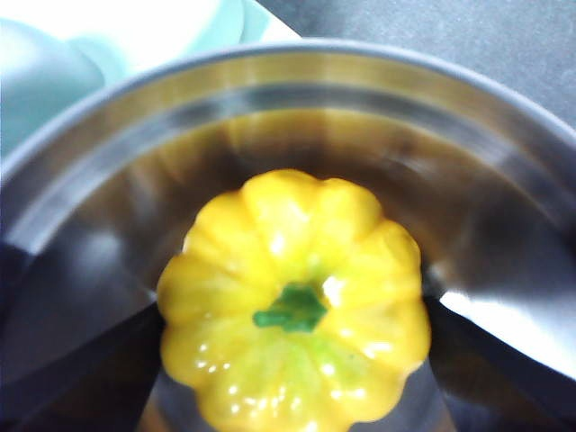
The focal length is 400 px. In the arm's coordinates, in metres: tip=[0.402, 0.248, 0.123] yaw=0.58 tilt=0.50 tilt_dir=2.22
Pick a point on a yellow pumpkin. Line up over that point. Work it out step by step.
Yellow pumpkin: pixel (293, 297)
Where the gripper would land: (298, 312)
Error right in the picture ≈ -0.001 m
Error up in the picture ≈ 0.006 m
Picture right, in the arm's axes = (cos(yaw), sin(yaw)) = (cos(0.58), sin(0.58)) = (0.836, 0.548)
Picture up, in the arm's axes = (-sin(yaw), cos(yaw)) = (-0.548, 0.836)
Move = error right × picture right + error up × picture up = -0.001 × (0.836, 0.548) + 0.006 × (-0.548, 0.836) = (-0.004, 0.004) m
New position = tip + move = (0.402, 0.248) + (-0.004, 0.004) = (0.398, 0.252) m
Distance to move = √((-0.004)² + 0.004²) = 0.006 m
Lined up to begin with (within 0.02 m)? 0.006 < 0.02, so yes
